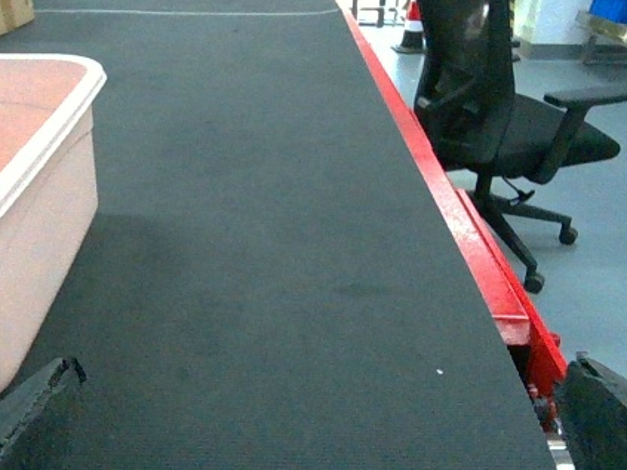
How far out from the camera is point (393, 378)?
405 millimetres

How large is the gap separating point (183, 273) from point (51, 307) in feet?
0.355

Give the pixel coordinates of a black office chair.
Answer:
(497,80)

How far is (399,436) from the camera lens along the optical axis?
0.366 m

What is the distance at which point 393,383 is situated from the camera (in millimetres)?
401

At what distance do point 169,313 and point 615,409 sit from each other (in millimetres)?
392

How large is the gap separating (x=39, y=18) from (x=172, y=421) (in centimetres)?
130.7

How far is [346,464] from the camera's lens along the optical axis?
13.72 inches

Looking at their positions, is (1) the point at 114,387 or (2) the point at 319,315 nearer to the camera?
(1) the point at 114,387

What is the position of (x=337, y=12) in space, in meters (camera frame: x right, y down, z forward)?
(0.056, -0.554, 1.496)

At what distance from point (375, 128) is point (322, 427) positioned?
21.03 inches

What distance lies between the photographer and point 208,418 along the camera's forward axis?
1.200ft

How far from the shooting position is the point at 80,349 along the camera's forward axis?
407mm

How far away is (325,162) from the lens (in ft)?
2.349

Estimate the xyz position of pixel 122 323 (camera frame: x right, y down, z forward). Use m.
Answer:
(-0.143, 0.067, 0.432)

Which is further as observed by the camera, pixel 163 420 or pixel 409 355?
pixel 409 355

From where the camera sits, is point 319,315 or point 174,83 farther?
point 174,83

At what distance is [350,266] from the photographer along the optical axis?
0.518 meters
